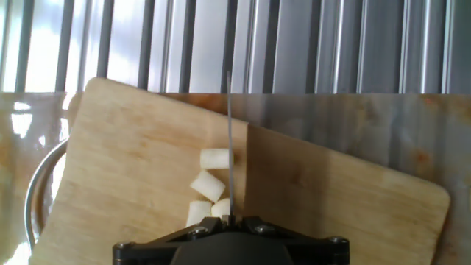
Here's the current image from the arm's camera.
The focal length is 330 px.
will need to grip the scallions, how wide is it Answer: ~1.8 cm
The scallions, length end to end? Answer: ~2.6 cm
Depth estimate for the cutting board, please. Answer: ~28.9 cm
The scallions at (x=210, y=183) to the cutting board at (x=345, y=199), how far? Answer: ~11.8 cm
